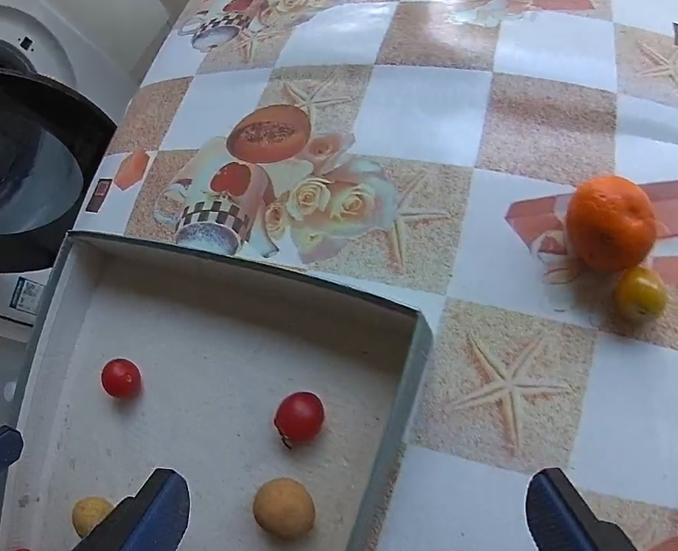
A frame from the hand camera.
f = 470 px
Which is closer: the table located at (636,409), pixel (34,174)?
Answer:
Of the table located at (636,409) and pixel (34,174), the one in front from the camera's view is the table located at (636,409).
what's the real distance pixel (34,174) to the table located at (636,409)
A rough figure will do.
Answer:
The table located at (636,409) lies at a distance from pixel (34,174) of about 97 cm.
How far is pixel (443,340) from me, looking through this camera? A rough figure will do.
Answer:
The image puts pixel (443,340) at a depth of 19 cm.
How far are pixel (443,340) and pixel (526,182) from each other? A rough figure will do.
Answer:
Pixel (443,340) and pixel (526,182) sit about 8 cm from each other.
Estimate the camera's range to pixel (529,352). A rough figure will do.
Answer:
In camera coordinates, pixel (529,352) has a depth of 18 cm.
